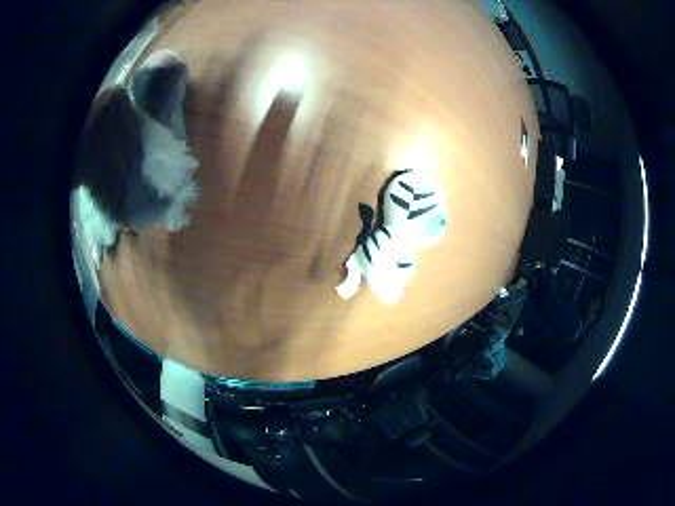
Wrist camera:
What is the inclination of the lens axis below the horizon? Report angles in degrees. 57
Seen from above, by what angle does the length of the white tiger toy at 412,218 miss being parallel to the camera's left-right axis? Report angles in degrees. 62
